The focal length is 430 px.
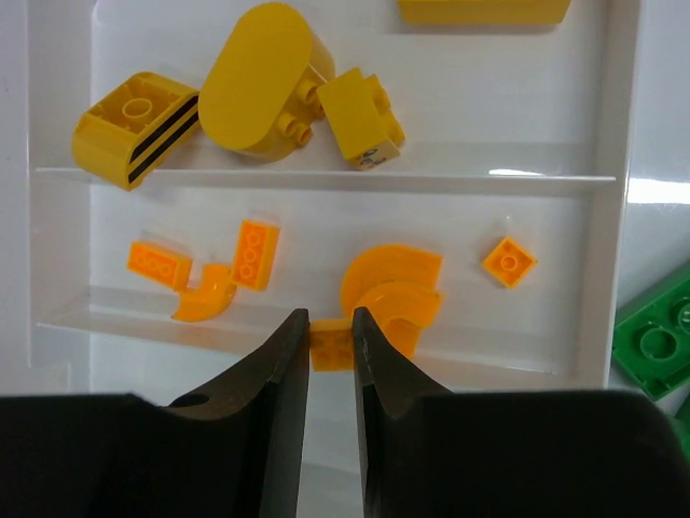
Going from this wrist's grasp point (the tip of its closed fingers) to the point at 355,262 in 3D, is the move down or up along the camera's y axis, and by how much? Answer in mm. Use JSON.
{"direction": "up", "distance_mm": 19}

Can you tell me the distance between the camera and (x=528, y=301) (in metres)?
0.181

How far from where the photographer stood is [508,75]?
0.178 meters

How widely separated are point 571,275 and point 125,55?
0.821 ft

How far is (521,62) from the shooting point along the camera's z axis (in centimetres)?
17.6

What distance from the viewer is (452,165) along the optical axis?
0.186m

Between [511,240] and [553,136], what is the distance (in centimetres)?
4.7

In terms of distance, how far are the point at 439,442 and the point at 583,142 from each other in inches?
6.97

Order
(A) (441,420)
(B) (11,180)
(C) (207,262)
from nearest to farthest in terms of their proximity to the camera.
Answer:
(A) (441,420) < (C) (207,262) < (B) (11,180)

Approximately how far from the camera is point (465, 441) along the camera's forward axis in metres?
0.031

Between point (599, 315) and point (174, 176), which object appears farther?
point (174, 176)

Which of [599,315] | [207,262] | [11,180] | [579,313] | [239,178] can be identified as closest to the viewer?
[599,315]

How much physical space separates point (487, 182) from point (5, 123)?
0.933ft

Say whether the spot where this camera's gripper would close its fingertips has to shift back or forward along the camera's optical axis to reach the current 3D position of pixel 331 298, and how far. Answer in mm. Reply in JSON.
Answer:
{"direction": "forward", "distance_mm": 57}

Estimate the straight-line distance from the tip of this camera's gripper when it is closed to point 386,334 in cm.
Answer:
4.8

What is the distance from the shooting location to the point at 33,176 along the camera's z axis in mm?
210

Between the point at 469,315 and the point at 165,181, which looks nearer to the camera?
the point at 469,315

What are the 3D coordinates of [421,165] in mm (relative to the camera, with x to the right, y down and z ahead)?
(33, -43, 190)

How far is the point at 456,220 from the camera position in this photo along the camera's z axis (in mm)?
187

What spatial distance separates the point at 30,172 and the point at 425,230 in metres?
0.195

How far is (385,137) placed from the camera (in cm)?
16.2

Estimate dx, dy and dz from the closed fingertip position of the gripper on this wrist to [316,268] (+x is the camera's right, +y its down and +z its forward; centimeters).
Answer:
(-1.0, -1.6, 5.8)

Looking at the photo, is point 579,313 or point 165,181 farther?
point 165,181

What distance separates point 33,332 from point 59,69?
0.448ft

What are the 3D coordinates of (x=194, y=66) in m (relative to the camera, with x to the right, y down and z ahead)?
(-0.079, -0.101, 0.218)

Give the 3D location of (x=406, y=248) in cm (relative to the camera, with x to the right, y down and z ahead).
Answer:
(2.6, -0.6, 18.5)

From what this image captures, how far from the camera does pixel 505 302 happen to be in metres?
0.184
